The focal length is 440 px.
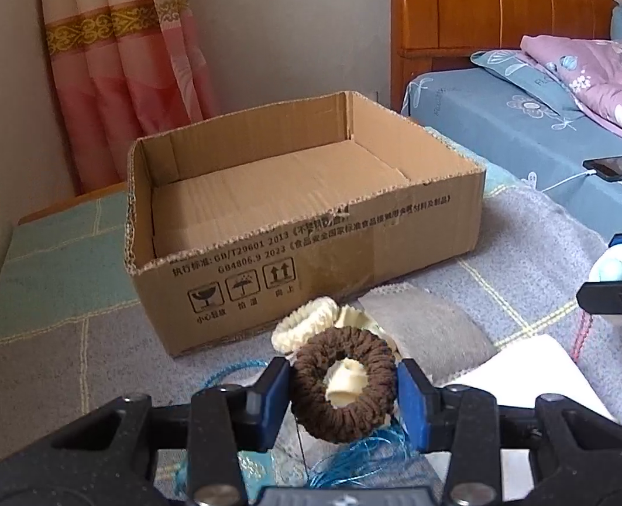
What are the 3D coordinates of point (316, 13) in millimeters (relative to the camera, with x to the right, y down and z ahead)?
(4, -730, 1193)

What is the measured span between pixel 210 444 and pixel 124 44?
2.805ft

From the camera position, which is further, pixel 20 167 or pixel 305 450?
pixel 20 167

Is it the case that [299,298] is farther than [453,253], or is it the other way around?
[453,253]

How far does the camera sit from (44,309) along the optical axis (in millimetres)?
328

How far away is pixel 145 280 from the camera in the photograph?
0.24m

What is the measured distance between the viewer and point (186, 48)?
2.843 feet

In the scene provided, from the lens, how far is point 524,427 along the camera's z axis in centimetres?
8.6

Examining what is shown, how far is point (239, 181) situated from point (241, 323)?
206mm

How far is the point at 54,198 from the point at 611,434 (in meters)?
0.79

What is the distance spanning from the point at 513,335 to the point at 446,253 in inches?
3.32

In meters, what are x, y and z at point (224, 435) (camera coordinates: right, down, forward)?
(-0.018, 0.036, 0.080)

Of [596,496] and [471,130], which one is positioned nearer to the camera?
[596,496]

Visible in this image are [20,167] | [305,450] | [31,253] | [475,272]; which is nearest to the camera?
[305,450]

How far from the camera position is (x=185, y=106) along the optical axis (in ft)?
2.81

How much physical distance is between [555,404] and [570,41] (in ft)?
4.22

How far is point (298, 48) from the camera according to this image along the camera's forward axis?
48.67 inches

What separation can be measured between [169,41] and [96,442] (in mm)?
877

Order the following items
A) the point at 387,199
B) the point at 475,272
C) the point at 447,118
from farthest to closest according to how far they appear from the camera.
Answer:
1. the point at 447,118
2. the point at 475,272
3. the point at 387,199

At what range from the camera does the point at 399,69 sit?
3.991 feet

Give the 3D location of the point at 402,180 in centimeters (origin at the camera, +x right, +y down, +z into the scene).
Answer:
(8.7, -7.0, 40.9)

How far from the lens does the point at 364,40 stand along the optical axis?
1286 mm

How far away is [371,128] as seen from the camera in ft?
1.49
